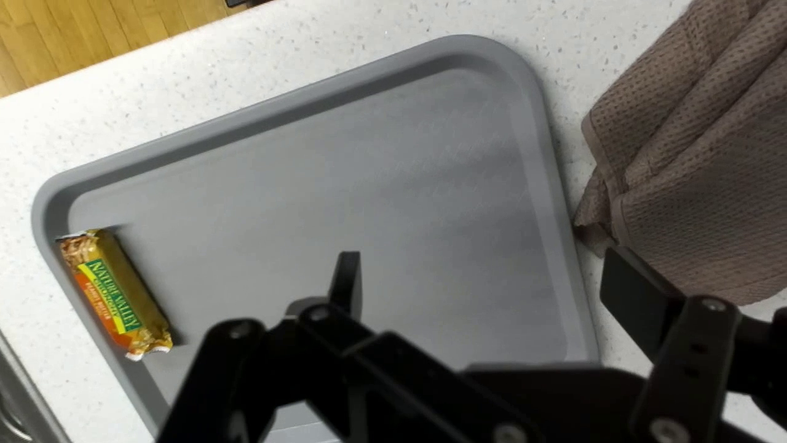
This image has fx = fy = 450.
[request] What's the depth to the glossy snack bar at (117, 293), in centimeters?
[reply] approx. 36.5 cm
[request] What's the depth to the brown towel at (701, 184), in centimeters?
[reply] approx. 27.6 cm
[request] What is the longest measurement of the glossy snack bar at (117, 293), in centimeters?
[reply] approx. 11.6 cm
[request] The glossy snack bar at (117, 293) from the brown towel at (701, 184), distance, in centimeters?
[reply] approx. 43.1 cm
